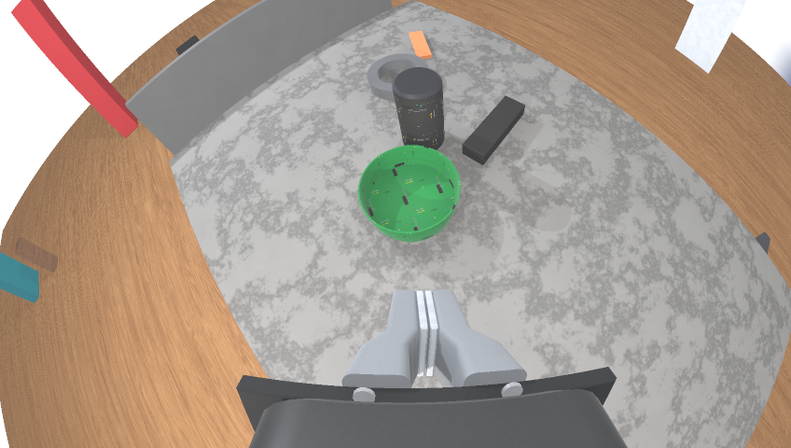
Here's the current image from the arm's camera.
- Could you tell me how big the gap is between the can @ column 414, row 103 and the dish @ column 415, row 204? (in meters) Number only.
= 0.014
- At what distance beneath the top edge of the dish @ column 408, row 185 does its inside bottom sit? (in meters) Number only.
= 0.037
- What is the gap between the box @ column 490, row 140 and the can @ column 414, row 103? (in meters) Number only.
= 0.034
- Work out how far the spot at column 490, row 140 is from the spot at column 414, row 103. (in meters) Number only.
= 0.136
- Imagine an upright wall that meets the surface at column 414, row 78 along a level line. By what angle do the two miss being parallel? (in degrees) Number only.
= 90
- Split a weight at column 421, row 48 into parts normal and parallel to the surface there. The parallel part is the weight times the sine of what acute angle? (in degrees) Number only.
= 1
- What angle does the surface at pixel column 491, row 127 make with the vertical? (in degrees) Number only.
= 90
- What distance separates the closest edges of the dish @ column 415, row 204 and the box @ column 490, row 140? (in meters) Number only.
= 0.045
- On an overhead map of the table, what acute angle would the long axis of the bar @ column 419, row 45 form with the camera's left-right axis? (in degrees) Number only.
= 82
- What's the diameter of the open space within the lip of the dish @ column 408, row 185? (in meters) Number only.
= 0.131
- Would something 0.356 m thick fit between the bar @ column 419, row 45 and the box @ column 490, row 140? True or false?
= false
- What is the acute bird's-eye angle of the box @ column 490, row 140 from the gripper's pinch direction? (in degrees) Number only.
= 50
